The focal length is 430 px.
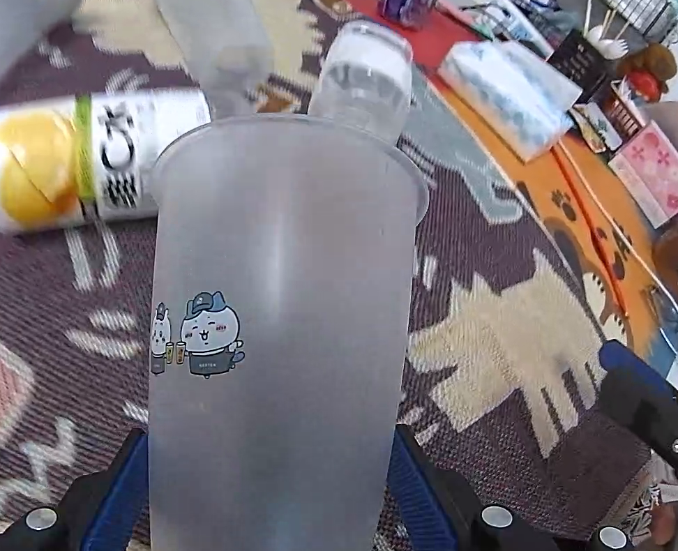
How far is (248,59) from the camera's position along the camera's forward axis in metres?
0.26

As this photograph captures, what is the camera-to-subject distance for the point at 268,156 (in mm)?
102

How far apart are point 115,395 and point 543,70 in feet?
1.51

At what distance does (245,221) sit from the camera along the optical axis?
9.9cm

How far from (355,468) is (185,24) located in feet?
1.02

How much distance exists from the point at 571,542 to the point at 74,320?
202 millimetres

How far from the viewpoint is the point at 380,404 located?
0.11 m

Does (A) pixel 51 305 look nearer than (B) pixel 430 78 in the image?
Yes

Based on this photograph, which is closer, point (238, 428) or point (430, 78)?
point (238, 428)

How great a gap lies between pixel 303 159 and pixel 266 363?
0.163ft

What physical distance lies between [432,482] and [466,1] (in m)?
0.81

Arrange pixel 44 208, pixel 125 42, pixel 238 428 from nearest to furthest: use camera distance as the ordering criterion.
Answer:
pixel 238 428 < pixel 44 208 < pixel 125 42

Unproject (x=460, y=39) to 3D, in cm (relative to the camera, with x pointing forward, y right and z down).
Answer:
(53.9, 18.7, -34.2)

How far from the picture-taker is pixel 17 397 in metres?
0.14

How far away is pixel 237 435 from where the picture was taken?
0.09 m

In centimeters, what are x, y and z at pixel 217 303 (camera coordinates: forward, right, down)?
(9.7, -2.8, 0.6)

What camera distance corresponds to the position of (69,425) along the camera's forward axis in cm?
14.5

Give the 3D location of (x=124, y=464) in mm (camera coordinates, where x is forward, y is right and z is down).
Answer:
(86, -51, 45)

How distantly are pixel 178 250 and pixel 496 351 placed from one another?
0.712ft

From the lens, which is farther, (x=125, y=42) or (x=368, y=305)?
(x=125, y=42)

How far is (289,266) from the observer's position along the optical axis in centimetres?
9.8

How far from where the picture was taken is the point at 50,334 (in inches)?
6.29

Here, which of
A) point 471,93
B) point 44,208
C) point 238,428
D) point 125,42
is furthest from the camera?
point 471,93
